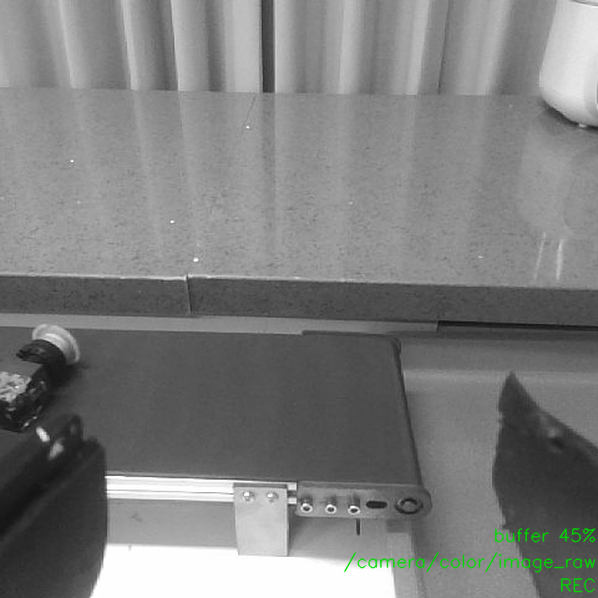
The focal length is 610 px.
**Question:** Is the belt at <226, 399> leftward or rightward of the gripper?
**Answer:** Left, judging by the image.

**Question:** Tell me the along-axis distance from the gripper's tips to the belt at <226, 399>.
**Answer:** About 28.4 cm along the axis.

